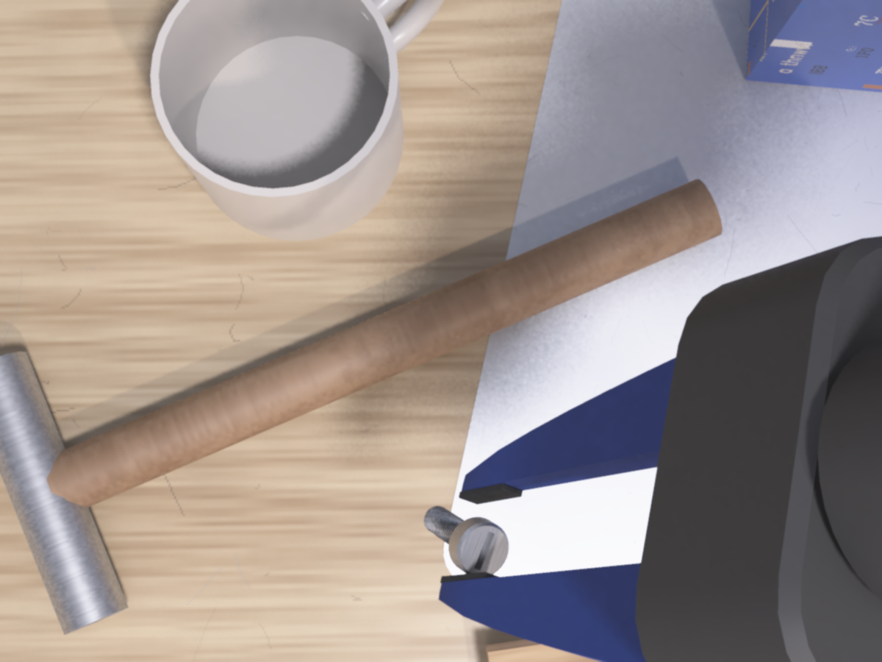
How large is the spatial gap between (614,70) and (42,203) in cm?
24.5

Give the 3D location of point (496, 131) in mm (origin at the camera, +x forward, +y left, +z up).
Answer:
(623, -23, 83)

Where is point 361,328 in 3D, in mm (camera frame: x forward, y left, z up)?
(591, 32, 1)

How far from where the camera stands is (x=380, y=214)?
619 mm

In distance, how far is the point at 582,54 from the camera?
62.7cm

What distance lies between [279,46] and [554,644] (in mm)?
354

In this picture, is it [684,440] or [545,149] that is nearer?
[684,440]

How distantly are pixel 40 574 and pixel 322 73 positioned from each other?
232 mm

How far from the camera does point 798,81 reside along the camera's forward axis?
2.033 feet

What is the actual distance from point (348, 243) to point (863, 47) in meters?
0.22

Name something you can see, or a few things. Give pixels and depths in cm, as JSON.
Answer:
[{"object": "bolt", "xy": [470, 540], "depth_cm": 38.9}]

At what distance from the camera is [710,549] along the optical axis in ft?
0.89

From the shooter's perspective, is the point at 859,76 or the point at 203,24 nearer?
the point at 203,24

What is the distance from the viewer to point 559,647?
1.109 ft

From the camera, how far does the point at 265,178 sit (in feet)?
2.02

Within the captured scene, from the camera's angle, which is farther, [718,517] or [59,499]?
[59,499]

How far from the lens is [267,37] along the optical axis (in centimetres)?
61.9

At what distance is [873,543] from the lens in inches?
9.67
